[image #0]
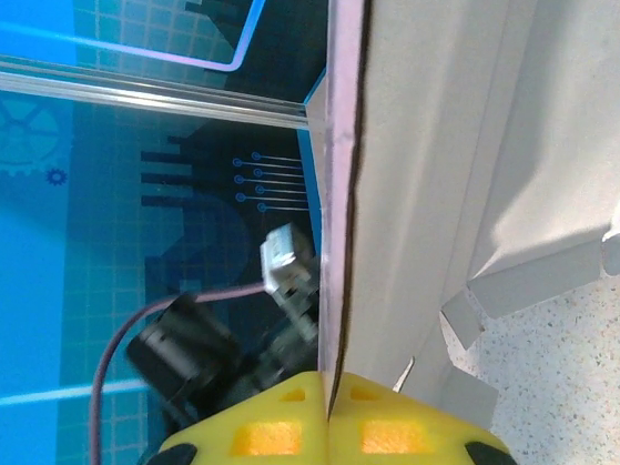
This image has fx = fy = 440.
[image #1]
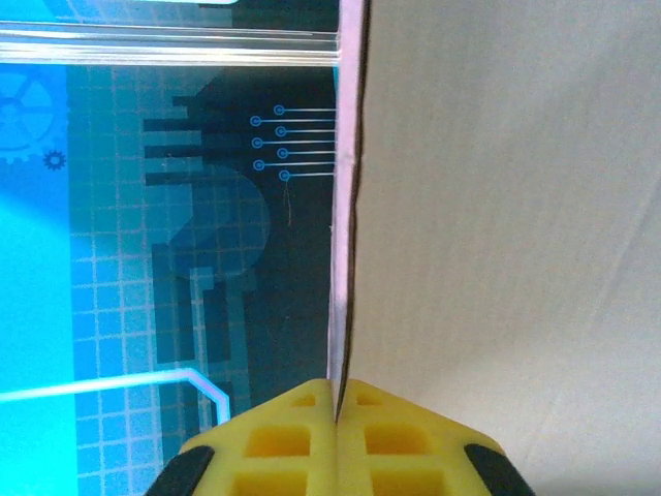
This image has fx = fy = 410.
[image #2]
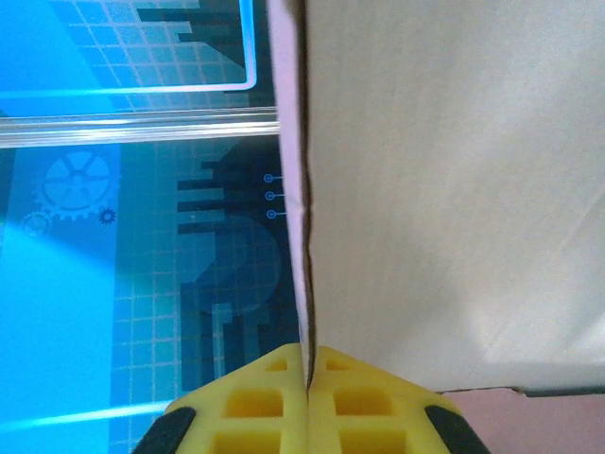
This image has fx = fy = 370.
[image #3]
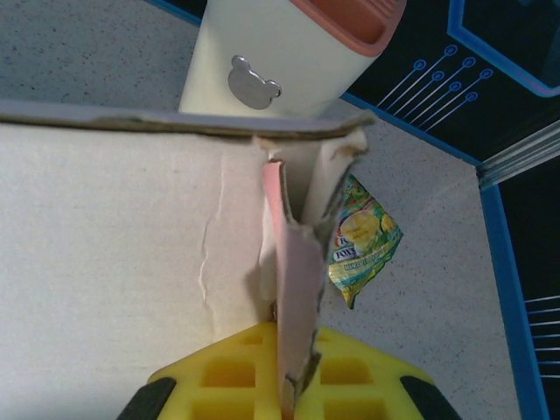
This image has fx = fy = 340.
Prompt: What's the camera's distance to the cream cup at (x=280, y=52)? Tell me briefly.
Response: The camera is 24.6 centimetres from the cream cup at (x=280, y=52).

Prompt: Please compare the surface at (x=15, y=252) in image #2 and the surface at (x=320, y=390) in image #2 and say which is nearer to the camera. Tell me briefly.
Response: It's the surface at (x=320, y=390) in image #2.

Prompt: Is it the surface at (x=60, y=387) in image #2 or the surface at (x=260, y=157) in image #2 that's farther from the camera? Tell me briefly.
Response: Looks like the surface at (x=260, y=157) in image #2.

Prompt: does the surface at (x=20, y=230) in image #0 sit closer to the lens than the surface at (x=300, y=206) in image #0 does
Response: yes

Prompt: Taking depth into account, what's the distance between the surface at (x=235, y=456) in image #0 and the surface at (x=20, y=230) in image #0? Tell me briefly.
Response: Around 71.5 centimetres.

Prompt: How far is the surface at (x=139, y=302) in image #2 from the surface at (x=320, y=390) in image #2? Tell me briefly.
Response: The distance is about 62.9 centimetres.

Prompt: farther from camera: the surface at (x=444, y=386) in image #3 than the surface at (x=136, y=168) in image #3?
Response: yes

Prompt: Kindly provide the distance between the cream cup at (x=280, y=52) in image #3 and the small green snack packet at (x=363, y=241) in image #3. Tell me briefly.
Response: My estimate is 21.6 centimetres.

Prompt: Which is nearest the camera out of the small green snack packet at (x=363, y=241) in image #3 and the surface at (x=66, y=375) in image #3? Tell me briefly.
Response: Looks like the surface at (x=66, y=375) in image #3.

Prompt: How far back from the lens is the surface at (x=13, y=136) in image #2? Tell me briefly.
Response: That's 68.3 centimetres.

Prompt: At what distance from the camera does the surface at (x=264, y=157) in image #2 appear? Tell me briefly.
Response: It's 72.3 centimetres away.

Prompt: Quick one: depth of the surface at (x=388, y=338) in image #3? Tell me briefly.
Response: The depth is 39.3 centimetres.

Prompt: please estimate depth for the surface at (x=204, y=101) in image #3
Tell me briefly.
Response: I'd say 31.9 centimetres.

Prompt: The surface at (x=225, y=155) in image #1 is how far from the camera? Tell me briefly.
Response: It's 63.3 centimetres away.

